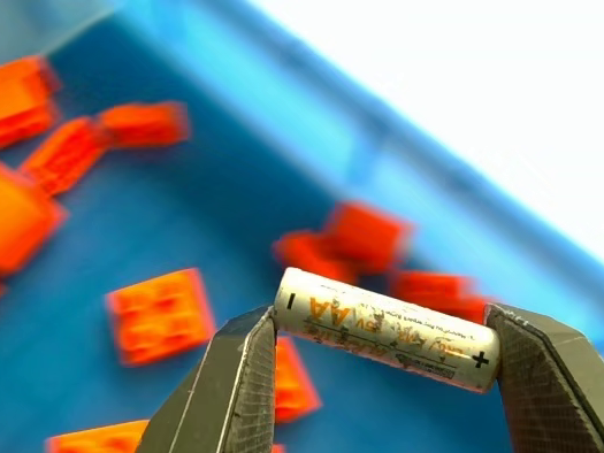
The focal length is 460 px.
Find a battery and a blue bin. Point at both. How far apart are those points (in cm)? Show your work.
Battery: pixel (369, 324), depth ≈ 9.5 cm
Blue bin: pixel (162, 207), depth ≈ 19.4 cm
Difference across the image ≈ 8.9 cm
Depth difference = 19.4 - 9.5 = 9.9 cm
Distance = √(difference across the image² + depth difference²) = √(8.9² + 9.9²) = 13.3 cm
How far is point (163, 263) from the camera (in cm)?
18.5
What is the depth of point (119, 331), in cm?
17.6
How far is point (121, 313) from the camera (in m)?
0.177
